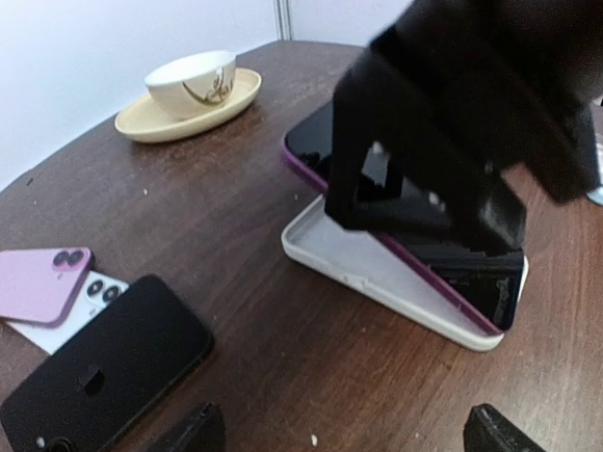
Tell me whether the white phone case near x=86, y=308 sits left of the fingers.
yes

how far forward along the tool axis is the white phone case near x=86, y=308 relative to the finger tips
about 9.2 centimeters

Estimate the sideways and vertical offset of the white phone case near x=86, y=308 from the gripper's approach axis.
17.4 centimeters left, then 3.1 centimeters down

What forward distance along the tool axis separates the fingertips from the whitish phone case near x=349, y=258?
about 13.4 centimeters

